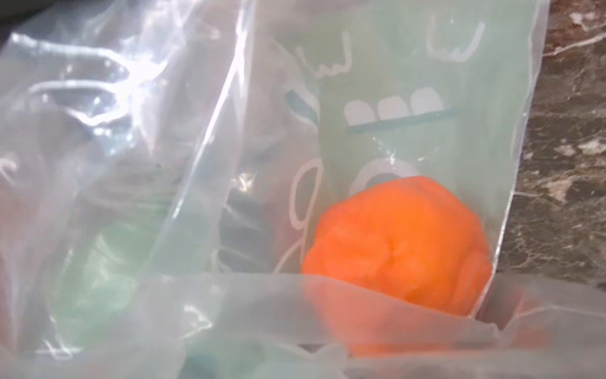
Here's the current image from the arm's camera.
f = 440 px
dist the spot at [542, 229] to the spot at [539, 138] in millimetres? Use a full sentence. Answer: A straight line from the spot at [542, 229] to the spot at [539, 138] would be 65 millimeters long.
Find the distance between the spot at [434, 220] and the camera. (in millimetres) Use a full sentence. Answer: Relative to the camera, the spot at [434, 220] sits at a depth of 154 millimeters.
Measured from the camera, is the spot at [542, 229] farther than the spot at [460, 249]? Answer yes or no. Answer: Yes
distance the spot at [460, 249] and the spot at [374, 284]
(in millimetres) Use a full sentence. Answer: The distance from the spot at [460, 249] to the spot at [374, 284] is 35 millimeters.
Which is nearer to us in this shot, the spot at [539, 138] or the spot at [530, 251]? Use a full sentence. Answer: Depth-wise, of the spot at [539, 138] and the spot at [530, 251], the nearer is the spot at [530, 251].
